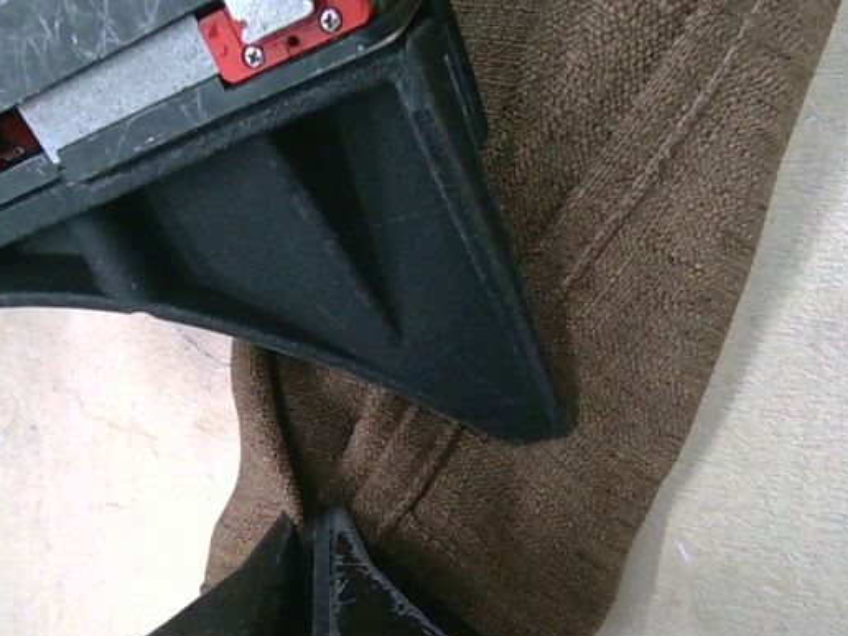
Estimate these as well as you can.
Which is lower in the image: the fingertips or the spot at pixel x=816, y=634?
the spot at pixel x=816, y=634

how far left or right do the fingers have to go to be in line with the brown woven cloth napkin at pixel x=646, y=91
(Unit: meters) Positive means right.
0.059

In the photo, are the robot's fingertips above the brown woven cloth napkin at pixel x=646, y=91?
no

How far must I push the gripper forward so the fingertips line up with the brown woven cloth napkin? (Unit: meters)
0.042

